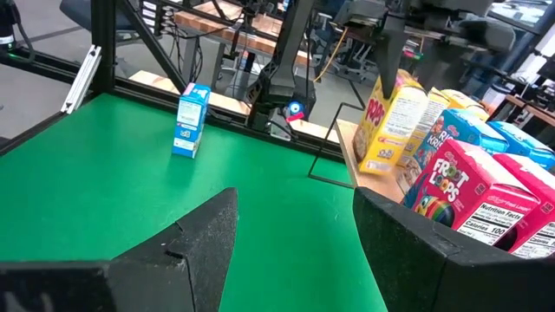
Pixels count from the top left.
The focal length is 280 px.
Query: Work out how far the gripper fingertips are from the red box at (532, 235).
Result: Approximately 22.7 cm.
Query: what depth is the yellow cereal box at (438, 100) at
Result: Approximately 39.4 cm.
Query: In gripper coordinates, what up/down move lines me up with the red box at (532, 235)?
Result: 8.1 cm down.
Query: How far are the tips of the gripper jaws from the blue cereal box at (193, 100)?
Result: Approximately 41.6 cm.
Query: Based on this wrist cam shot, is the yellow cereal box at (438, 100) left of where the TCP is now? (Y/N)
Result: N.
